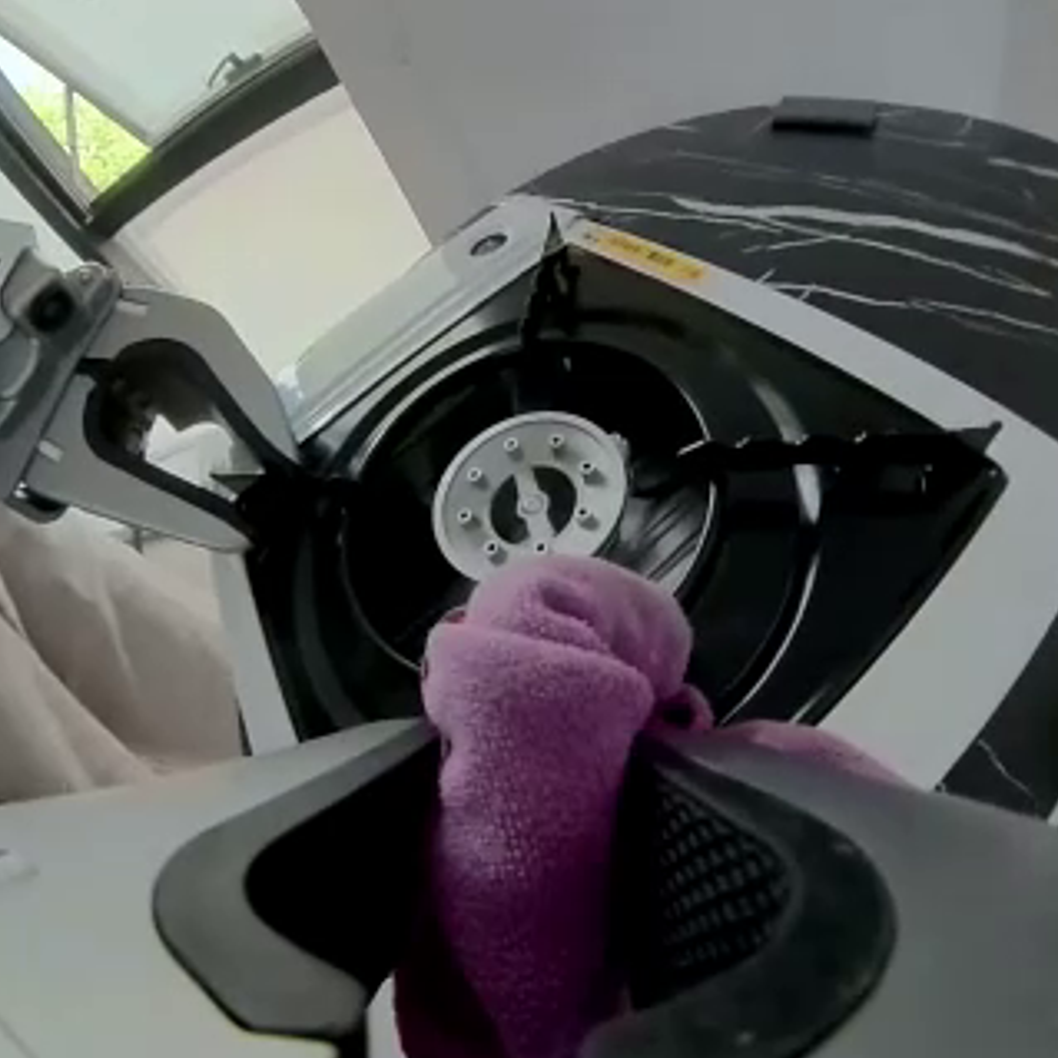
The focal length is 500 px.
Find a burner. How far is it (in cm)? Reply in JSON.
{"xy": [529, 499], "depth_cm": 17.4}
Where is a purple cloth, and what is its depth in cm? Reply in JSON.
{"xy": [535, 754], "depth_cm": 7.7}
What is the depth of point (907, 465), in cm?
12.0
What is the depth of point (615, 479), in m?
0.158
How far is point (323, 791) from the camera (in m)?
0.065
